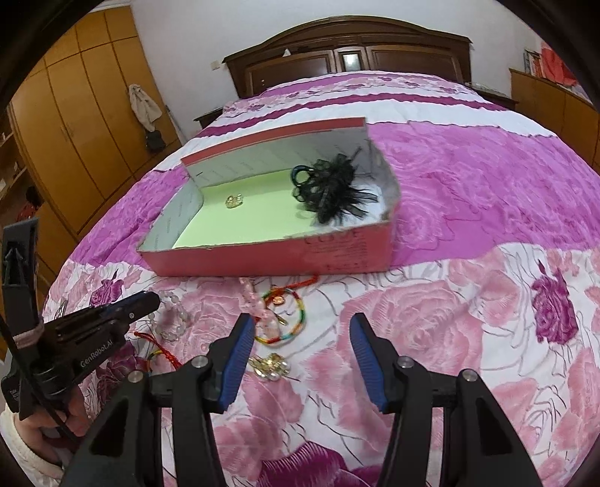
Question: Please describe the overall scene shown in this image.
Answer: The photograph shows a bedroom with a large bed covered in a pink, purple and white floral bedspread, with a dark wooden headboard against a pale wall. An open reddish box on the bed holds a black frilly item and a small gold-coloured piece, while colourful bracelets and other trinkets lie in front of it. Two gripper fingers with blue inner faces extend from the bottom edge, and a hand holds another black device at the left.

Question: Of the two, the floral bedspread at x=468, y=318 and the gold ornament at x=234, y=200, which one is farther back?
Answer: The gold ornament.

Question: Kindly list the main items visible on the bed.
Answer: Open box, black frilly accessory, bracelets, gold-coloured trinkets

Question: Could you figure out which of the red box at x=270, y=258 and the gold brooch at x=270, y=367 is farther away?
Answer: The red box.

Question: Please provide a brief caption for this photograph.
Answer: Open box and jewellery on a bed

